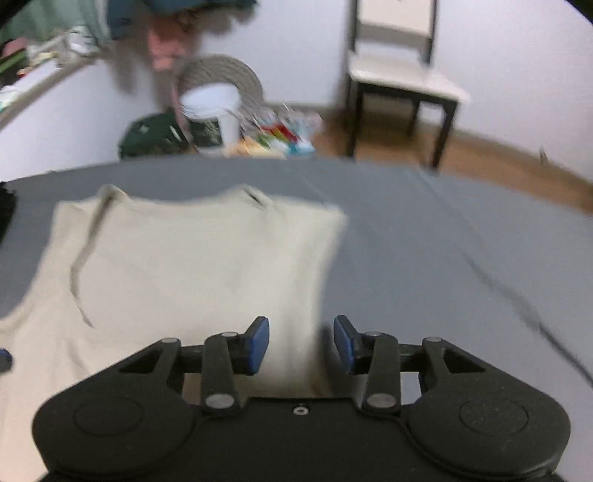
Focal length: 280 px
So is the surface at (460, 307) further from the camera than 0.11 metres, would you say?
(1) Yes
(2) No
(1)
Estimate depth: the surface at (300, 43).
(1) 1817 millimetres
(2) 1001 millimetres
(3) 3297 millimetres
(2)
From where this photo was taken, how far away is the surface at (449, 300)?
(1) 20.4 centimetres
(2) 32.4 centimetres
(1)
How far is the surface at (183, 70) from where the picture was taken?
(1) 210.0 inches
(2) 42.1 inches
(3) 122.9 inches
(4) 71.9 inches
(2)
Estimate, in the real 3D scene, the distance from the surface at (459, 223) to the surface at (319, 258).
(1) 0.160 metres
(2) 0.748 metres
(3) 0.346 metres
(1)
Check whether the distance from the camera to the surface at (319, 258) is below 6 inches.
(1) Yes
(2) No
(2)
